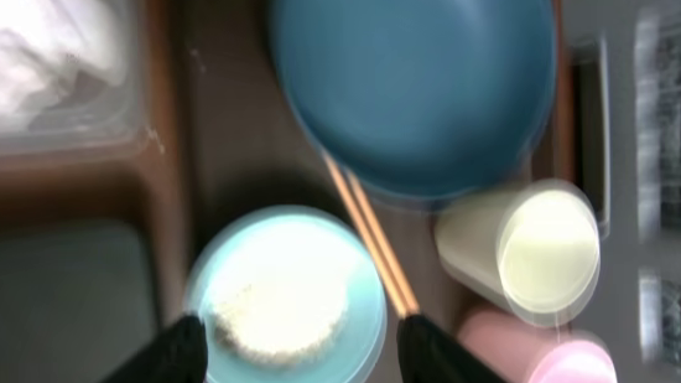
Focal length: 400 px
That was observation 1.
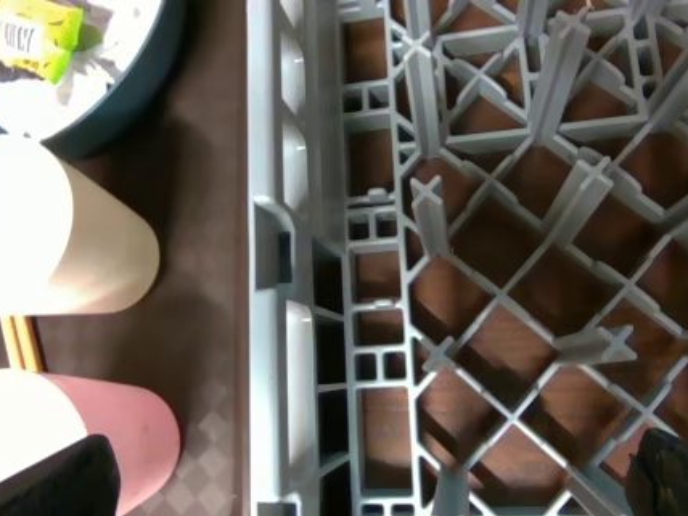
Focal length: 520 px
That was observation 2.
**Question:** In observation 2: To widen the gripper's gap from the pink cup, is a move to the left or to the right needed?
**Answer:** right

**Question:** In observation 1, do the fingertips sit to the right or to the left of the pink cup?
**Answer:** left

